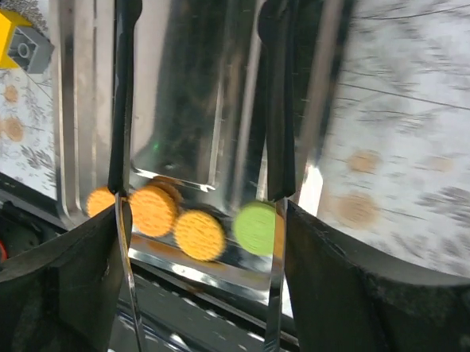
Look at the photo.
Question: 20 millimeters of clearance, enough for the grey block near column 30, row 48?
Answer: no

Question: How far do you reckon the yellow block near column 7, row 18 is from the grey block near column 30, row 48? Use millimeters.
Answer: approx. 33 millimeters

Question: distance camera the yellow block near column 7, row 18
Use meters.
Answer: approx. 0.316 meters

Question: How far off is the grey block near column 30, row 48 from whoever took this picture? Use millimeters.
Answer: approx. 320 millimeters

